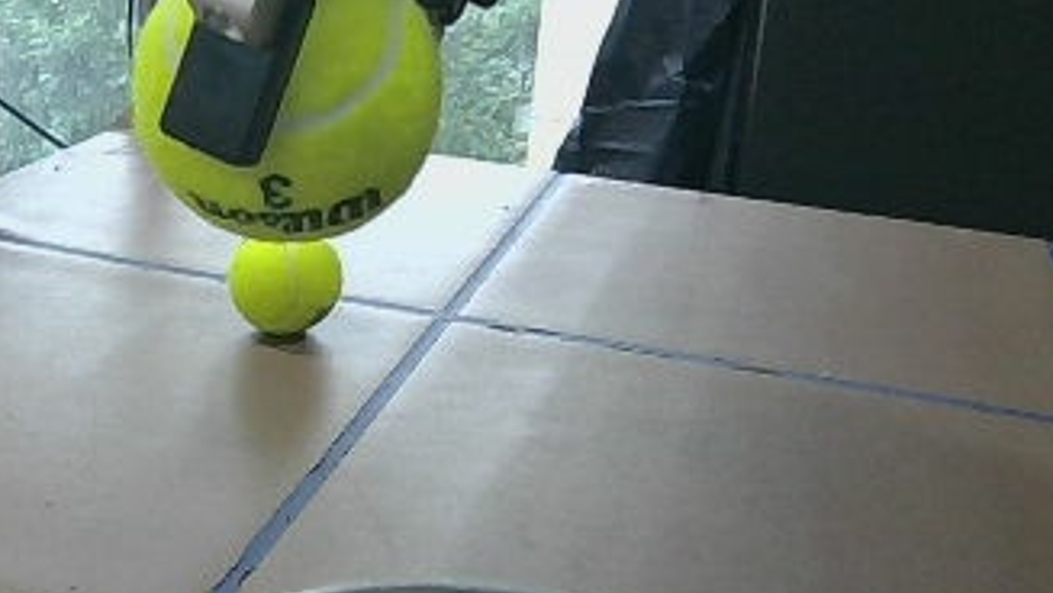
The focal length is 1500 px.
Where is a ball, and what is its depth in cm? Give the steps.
Position in the image: (284, 281)
Opposite edges: (230, 288), (339, 288)
Apparent size = 339 - 230 = 109 px
Real size: about 6.4 cm
Distance from the camera = focal length * real size / apparent size = 1500 * 6.4 / 109 = 88.1 cm
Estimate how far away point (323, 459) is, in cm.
74.5
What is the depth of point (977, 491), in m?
0.754
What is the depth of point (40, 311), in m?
0.916
